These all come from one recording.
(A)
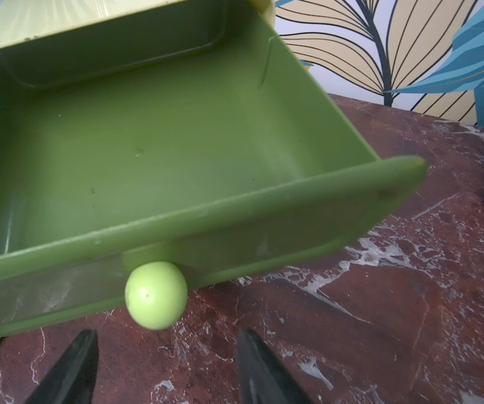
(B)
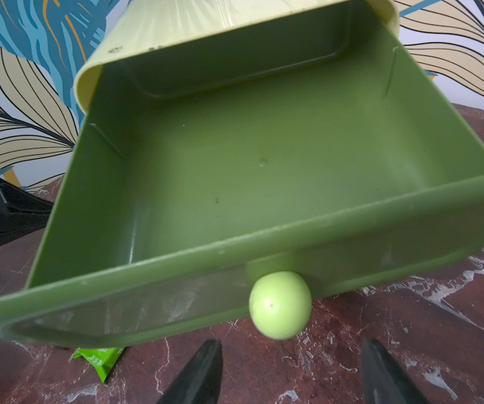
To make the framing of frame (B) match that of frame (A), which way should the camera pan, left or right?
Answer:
right
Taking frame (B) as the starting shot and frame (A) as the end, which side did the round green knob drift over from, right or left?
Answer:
right
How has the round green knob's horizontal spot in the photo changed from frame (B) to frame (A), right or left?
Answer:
left
